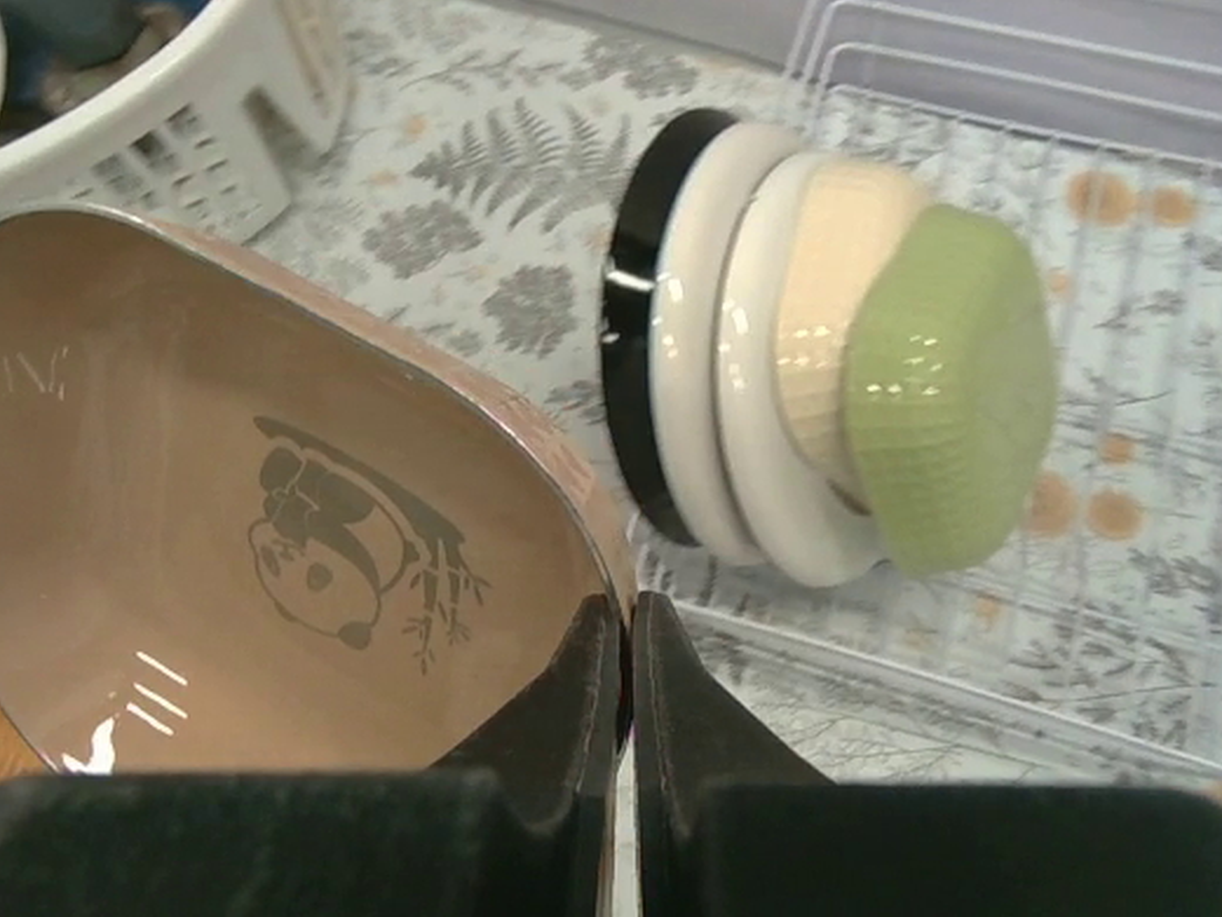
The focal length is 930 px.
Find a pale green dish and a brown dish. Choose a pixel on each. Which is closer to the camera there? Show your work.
Pale green dish: pixel (948, 350), depth: about 33.5 cm
Brown dish: pixel (254, 533), depth: about 20.2 cm
Compare the depths: 20.2 < 33.5
Closer: brown dish
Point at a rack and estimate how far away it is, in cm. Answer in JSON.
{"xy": [1178, 615], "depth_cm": 48.2}
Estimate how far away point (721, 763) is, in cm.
8.1
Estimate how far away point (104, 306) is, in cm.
17.3
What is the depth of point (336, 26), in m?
0.581
